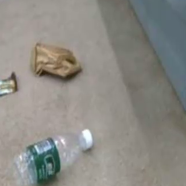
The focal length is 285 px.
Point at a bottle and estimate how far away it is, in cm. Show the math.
Pixel: (49, 159)
Endpoints: (16, 172), (93, 139)
Apparent size = √((93 − 16)² + (172 − 139)²) = 84 px
Actual size ≈ 17.9 cm
Distance from the camera = focal length × actual size ÷ apparent size = 285 × 17.9 ÷ 84 = 60.7 cm
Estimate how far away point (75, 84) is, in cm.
83.0
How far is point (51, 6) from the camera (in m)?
1.295
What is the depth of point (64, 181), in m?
0.592
